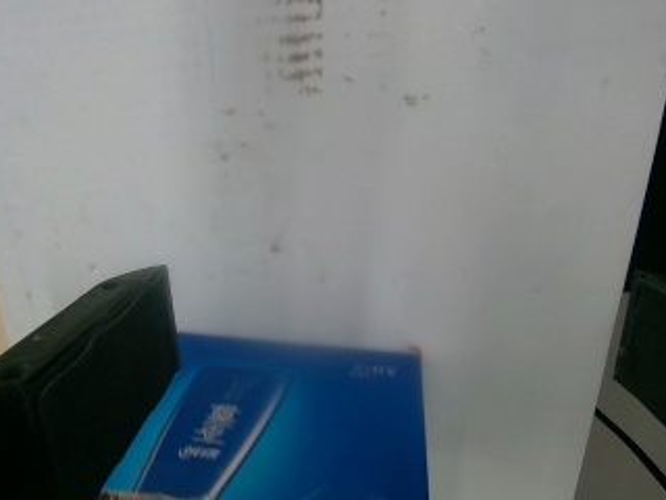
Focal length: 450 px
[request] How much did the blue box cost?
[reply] I can't tell its price from this photo.
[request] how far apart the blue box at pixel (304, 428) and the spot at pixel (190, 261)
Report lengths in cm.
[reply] 16.3 cm
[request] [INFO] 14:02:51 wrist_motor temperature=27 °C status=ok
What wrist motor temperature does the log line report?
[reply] 27 °C
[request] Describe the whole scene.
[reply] A blue box with pale lettering sits at the bottom of the view against a large whitish surface marked with brownish spots. Dark gripper parts show at the left and right edges. The picture is dim and slightly blurry.
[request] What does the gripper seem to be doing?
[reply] Possibly reaching for a box
